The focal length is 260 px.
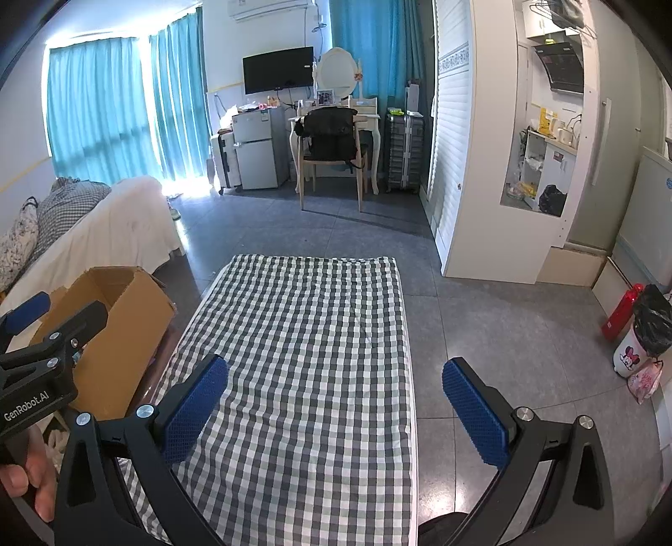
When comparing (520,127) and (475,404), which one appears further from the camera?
(520,127)

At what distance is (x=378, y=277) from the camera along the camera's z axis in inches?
19.15

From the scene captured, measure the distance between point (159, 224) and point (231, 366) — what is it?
1383mm

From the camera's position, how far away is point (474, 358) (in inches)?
35.45

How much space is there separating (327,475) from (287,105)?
9.152 feet

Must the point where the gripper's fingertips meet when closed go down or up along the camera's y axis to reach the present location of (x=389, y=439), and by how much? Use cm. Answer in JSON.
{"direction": "down", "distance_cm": 14.9}

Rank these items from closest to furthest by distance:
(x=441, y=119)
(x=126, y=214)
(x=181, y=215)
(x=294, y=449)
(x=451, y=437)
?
(x=294, y=449) → (x=451, y=437) → (x=126, y=214) → (x=441, y=119) → (x=181, y=215)

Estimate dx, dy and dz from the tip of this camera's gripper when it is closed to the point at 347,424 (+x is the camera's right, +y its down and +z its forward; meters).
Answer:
(0.013, 0.136, 0.152)

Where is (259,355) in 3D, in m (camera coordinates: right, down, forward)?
(-0.114, 0.110, 0.367)

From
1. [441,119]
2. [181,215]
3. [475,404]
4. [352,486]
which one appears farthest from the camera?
[181,215]

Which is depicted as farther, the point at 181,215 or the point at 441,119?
the point at 181,215

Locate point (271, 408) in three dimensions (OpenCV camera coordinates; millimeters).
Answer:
(-83, 163, 300)

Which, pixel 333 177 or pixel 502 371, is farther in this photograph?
pixel 333 177

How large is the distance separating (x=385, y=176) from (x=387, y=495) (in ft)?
7.57

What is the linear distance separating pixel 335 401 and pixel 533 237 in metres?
1.28

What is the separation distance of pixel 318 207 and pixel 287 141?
3.283 ft

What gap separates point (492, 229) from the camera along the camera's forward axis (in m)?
1.05

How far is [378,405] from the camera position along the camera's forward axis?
29.8 cm

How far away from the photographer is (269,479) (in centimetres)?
22.4

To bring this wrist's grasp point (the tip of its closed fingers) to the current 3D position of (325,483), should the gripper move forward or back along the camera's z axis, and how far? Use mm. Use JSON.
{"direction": "forward", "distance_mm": 91}

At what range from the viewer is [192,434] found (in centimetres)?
6.9

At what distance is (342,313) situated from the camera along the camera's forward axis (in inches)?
16.76

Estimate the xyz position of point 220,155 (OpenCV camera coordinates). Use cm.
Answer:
(-114.4, -125.8, 218.2)

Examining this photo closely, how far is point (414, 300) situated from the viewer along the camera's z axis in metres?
1.18

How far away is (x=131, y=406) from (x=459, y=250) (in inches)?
52.64

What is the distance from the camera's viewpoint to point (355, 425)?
0.28 m

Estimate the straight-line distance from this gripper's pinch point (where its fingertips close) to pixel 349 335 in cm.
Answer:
26.6
